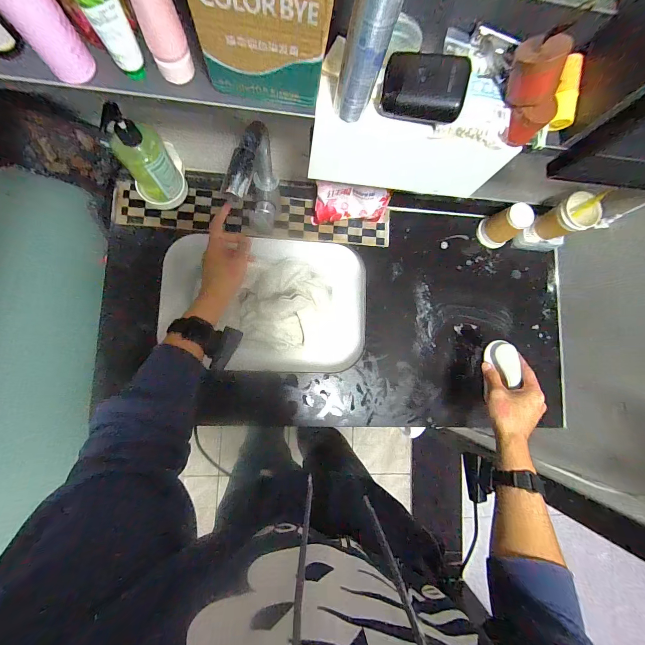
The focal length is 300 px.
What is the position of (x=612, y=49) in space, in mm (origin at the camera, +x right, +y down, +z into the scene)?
(286, -268, 294)

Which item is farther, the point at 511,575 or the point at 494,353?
the point at 494,353

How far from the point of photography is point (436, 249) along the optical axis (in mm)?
708

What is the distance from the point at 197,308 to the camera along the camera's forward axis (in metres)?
0.466

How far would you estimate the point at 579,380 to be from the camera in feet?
2.261

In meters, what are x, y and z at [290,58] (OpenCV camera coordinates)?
(-0.027, -0.225, 0.254)

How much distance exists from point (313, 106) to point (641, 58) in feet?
0.987

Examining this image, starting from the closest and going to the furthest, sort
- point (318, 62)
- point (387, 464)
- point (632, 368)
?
1. point (318, 62)
2. point (632, 368)
3. point (387, 464)

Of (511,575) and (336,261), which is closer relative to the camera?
(511,575)

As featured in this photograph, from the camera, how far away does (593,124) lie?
31.0 cm

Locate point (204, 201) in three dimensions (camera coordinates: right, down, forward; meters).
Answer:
(-0.256, -0.261, 0.646)

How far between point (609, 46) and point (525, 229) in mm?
440

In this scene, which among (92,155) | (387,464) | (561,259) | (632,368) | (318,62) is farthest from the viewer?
(387,464)

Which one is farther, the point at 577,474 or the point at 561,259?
the point at 561,259

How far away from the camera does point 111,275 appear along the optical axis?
0.620 meters

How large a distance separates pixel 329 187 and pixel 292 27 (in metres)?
0.345

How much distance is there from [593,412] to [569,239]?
1.294 ft

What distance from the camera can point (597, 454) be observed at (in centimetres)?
60.9

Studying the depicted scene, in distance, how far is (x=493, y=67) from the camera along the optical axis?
12.10 inches

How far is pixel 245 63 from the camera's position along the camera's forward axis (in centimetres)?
26.1

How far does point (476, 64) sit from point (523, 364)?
45.0cm

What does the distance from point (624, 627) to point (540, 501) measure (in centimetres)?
43.9

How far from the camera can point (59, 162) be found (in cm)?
48.1
